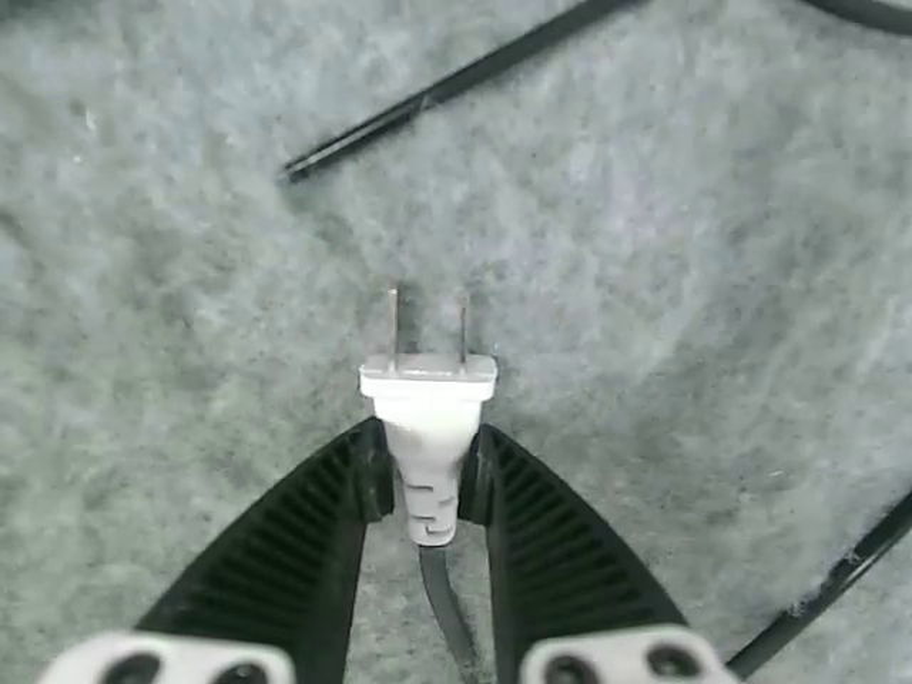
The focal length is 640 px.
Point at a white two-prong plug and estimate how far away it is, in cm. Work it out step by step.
Pixel: (426, 415)
Edge pixels: (373, 404), (476, 432)
Size in the image = √((476 - 373)² + (432 - 404)²) = 107 px
Physical size ≈ 2.0 cm
Distance = focal length · physical size / size in the image = 640 · 2.0 / 107 = 12.0 cm
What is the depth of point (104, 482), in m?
0.13
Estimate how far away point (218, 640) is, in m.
0.08
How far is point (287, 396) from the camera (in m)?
0.13
